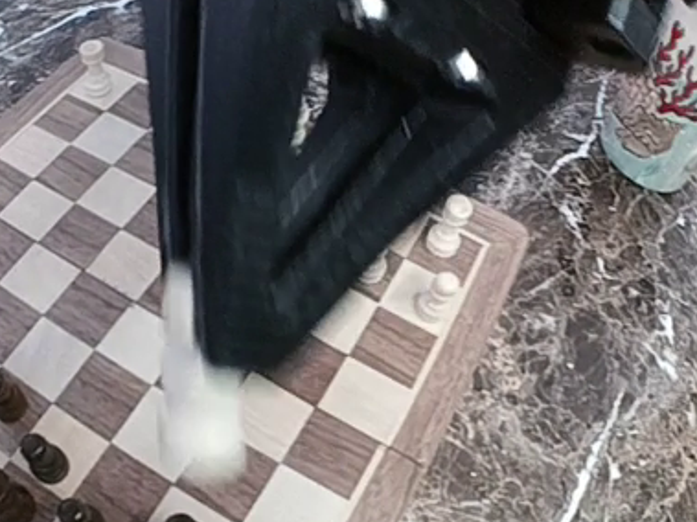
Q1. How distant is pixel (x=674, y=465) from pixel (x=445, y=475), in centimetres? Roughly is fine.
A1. 13

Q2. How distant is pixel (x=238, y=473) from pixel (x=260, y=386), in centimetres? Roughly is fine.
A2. 4

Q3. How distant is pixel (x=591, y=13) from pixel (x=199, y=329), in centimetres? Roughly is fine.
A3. 8

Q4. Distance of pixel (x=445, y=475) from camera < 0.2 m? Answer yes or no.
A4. No.

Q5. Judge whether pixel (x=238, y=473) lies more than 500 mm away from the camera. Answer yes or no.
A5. No.

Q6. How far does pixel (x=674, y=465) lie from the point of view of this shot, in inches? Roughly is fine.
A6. 11

